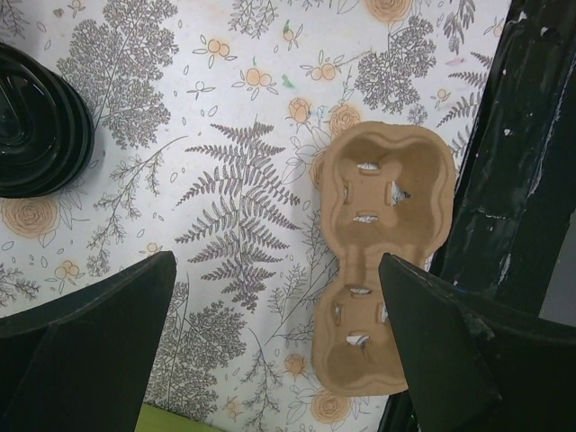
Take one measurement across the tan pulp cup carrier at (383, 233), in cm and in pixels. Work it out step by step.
Real size ≈ 21.1 cm
Endpoints: (383, 123), (383, 393)
Size in the image = 393 - 123 = 270 px
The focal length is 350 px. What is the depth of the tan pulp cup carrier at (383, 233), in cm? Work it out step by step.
Depth = focal length · real size / size in the image = 350 · 21.1 / 270 = 27.4 cm
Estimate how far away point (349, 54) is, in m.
0.28
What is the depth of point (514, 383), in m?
0.07
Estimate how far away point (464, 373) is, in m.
0.08
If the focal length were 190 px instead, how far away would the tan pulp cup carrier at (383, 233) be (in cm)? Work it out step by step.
Depth = focal length · real size / size in the image = 190 · 21.1 / 270 = 14.8 cm
